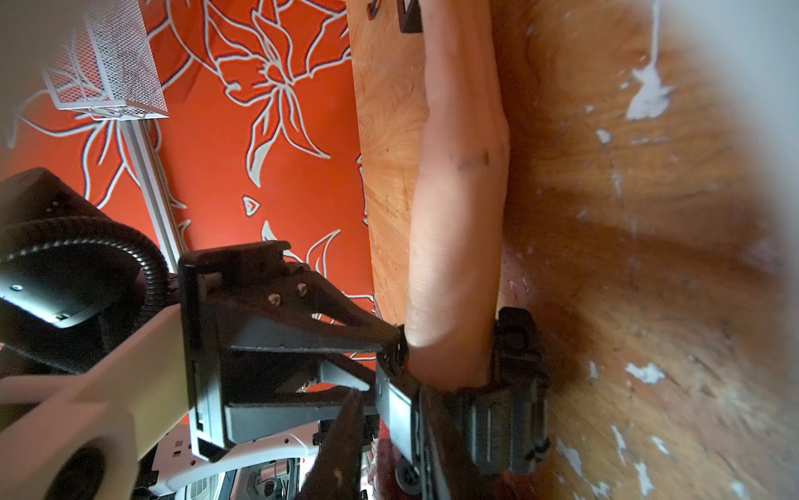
hand move to the watch at pixel <514, 390>: Right: 4 cm, up: 0 cm and forward: 0 cm
